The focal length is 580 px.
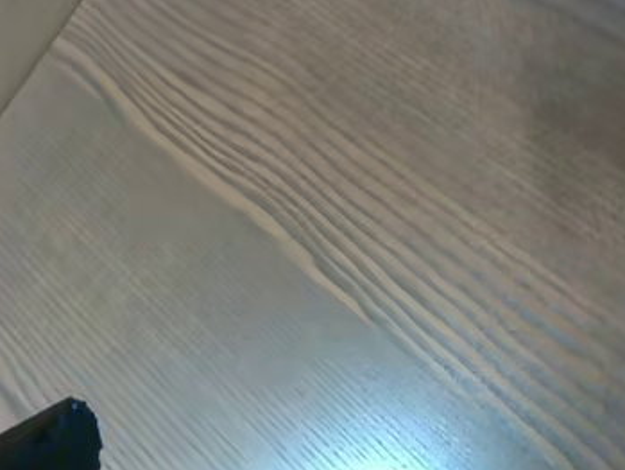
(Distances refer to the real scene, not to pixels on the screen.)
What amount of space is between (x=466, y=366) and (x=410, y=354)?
30 millimetres

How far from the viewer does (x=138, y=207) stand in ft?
1.255

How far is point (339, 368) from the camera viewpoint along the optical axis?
324 mm

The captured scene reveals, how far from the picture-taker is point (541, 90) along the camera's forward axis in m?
0.305

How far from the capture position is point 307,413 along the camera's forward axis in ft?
1.071

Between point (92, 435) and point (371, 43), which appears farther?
point (371, 43)

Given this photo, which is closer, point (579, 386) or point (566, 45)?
point (579, 386)

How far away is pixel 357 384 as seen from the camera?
0.319 m

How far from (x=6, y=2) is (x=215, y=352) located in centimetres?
27.5

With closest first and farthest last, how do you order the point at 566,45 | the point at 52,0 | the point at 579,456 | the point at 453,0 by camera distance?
the point at 579,456
the point at 566,45
the point at 453,0
the point at 52,0

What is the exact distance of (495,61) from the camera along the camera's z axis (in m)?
0.316

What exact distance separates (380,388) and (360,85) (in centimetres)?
17.3

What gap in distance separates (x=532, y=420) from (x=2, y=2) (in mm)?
420

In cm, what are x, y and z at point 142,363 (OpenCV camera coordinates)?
(-10.3, 7.8, 36.6)

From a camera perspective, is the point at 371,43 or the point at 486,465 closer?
the point at 486,465

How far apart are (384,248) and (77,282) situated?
0.670 ft

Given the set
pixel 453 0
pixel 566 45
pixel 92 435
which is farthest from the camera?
pixel 453 0

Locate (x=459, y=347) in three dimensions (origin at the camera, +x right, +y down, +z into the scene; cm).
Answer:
(7.8, 5.9, 30.3)

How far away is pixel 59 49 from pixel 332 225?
24.4cm

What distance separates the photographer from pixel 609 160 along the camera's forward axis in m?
0.288

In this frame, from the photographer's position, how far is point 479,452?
293mm

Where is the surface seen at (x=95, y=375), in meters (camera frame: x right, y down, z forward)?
(-0.134, 0.088, 0.377)

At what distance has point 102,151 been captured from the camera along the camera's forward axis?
0.398 metres
